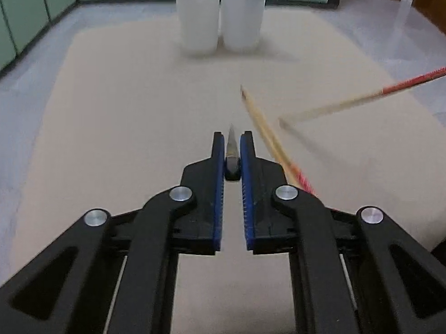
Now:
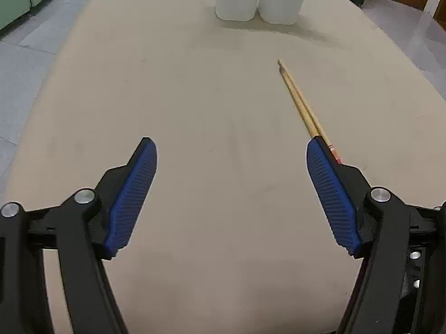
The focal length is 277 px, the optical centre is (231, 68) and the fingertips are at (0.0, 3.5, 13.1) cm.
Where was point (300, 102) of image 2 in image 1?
[262, 126]
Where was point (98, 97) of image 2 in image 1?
[83, 145]
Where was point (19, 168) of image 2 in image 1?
[25, 213]
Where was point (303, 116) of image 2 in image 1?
[265, 139]
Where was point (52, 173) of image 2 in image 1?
[53, 215]
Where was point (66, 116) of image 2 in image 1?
[58, 165]
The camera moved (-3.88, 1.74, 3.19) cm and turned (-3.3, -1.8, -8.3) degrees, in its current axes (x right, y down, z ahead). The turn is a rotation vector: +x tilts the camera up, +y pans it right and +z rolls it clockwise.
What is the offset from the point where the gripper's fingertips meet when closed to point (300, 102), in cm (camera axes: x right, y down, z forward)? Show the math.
Same point in image 1: (262, 126)
Lens distortion: small
Corrected for the turn = (262, 126) rotated by (3.3, 1.8, 8.3) degrees = (263, 114)
Parallax in x = 263 − 300 = -37 px
Pixels from centre = 263 − 231 = 32 px
Depth = (focal length × move right − pixels from centre × move ahead) / parallax = (277 × (-3.88) − 32 × 3.19) / (-37) = (-1074.76 − 102.08) / (-37) = -1176.84 / (-37) = 31.8 cm
Right of the camera ≈ 8.2 cm
Down from the camera ≈ 4.0 cm
Offset = (right, down, depth) − fingertips = (8.2, 4.0, 31.8) − (0.0, 3.5, 13.1) = (8.2, 0.5, 18.7) cm
If I closed now, would that point be between the fingertips? no
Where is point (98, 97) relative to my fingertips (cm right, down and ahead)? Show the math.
Same point in image 1: (83, 145)
Lens distortion: too large to triangulate
Depth by eye ≈ 27.5 cm
Right of the camera ≈ -14.4 cm
Down from the camera ≈ 3.2 cm
Offset = (right, down, depth) − fingertips = (-14.4, 3.2, 27.5) − (0.0, 3.5, 13.1) = (-14.4, -0.3, 14.4) cm
If I closed now, would that point be between the fingertips? no
